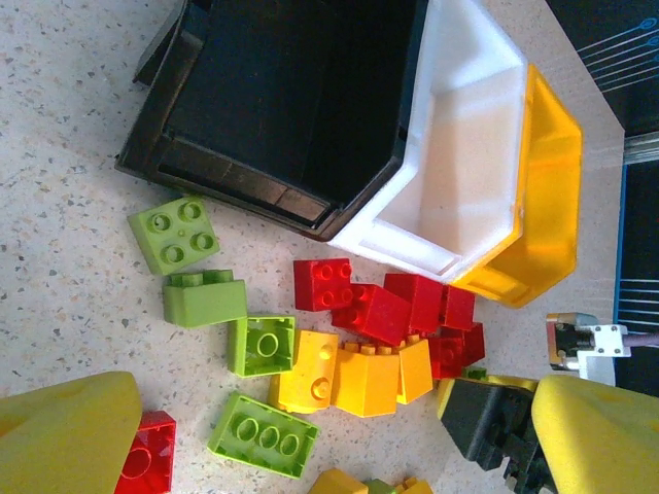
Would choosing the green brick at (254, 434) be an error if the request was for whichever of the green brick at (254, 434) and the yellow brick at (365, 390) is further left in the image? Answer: no
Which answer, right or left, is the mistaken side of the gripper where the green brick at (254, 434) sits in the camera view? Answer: right
